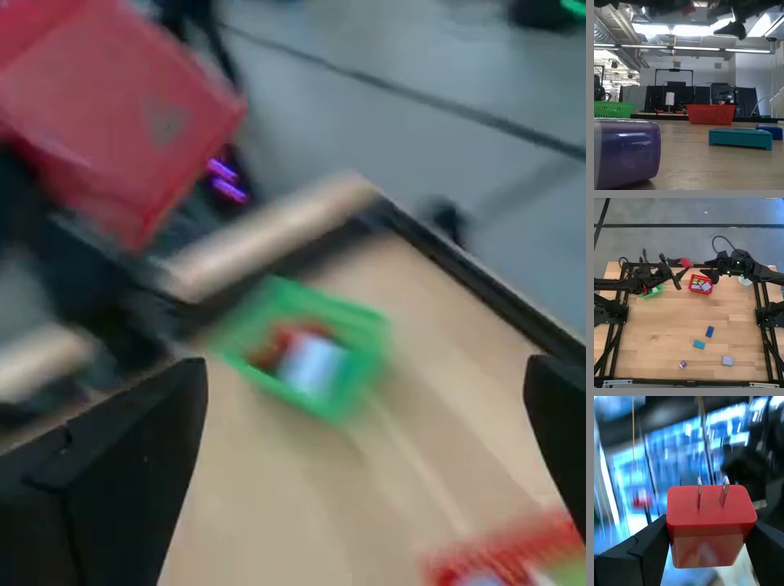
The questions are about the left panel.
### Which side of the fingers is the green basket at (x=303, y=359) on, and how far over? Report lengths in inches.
1.3 in left, roughly.

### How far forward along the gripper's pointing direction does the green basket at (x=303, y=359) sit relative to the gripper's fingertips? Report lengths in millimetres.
Estimated 370 mm.

